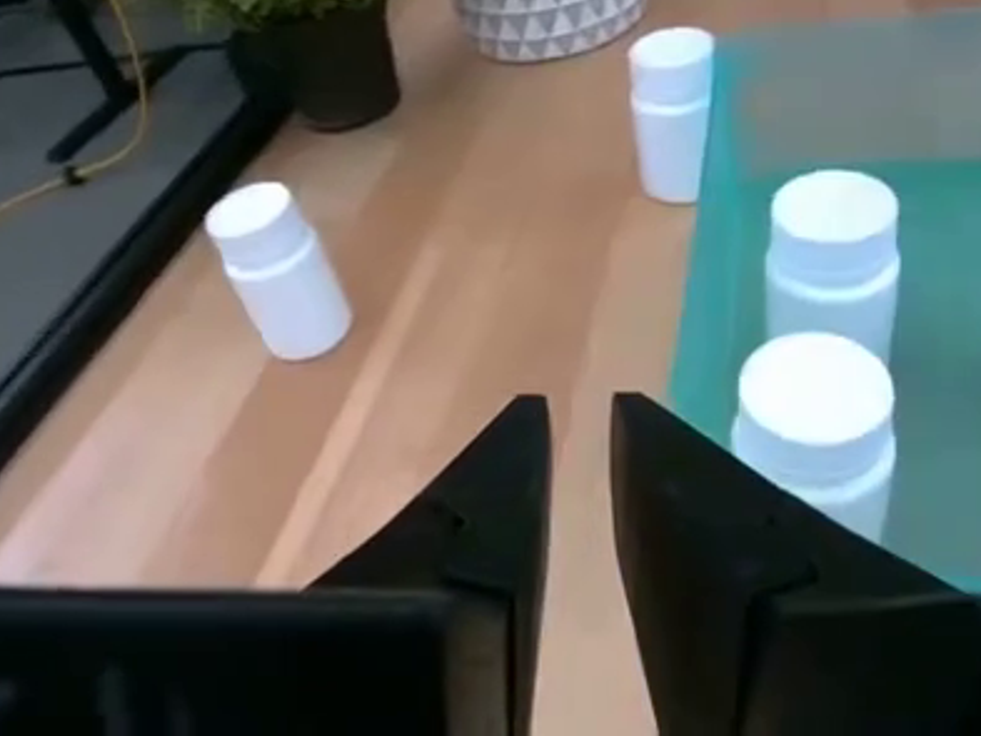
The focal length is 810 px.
From where the picture was taken, the white bottle at (x=273, y=253) is about 12.8 in away.
The true width of the white bottle at (x=273, y=253) is 1.5 in.
Tip to tip, the white bottle at (x=273, y=253) measures about 3.0 in.
